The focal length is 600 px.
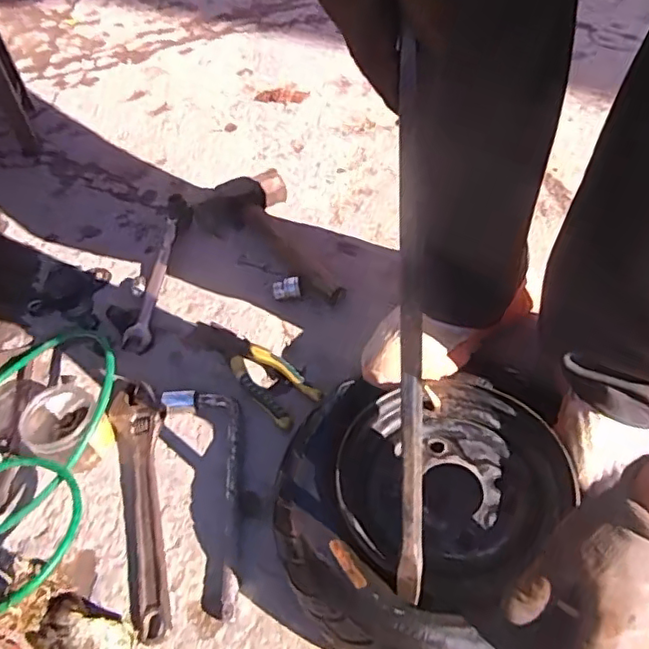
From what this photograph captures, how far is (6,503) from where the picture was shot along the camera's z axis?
0.65m

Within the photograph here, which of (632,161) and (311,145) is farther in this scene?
(311,145)

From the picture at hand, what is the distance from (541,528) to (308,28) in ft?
3.91

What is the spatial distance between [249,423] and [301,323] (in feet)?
0.55

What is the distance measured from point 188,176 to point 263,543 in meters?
0.68

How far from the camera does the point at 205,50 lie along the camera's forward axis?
1.33m

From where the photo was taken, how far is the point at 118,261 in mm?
910

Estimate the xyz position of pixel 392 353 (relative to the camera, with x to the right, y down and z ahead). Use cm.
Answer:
(7.4, 3.2, 64.8)

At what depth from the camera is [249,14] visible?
4.693ft

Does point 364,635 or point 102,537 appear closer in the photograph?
point 364,635

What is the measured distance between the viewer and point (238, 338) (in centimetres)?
77.6

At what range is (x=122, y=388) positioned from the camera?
2.357 ft

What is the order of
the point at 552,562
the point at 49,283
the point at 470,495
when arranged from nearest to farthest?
the point at 552,562
the point at 470,495
the point at 49,283

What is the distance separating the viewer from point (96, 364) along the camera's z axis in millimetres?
775

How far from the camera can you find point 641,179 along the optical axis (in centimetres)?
45.6

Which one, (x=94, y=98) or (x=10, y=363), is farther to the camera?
(x=94, y=98)

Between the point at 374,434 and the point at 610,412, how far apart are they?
22.6 centimetres

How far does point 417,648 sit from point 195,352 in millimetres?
448

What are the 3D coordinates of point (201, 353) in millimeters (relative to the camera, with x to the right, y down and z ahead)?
(-157, 38, 764)

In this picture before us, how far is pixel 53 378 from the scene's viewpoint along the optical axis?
78.0 centimetres

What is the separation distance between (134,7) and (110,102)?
0.45 meters

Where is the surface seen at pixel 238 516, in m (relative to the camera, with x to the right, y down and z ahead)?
(-0.089, 0.198, 0.614)

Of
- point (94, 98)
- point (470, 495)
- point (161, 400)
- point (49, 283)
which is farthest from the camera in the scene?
point (94, 98)
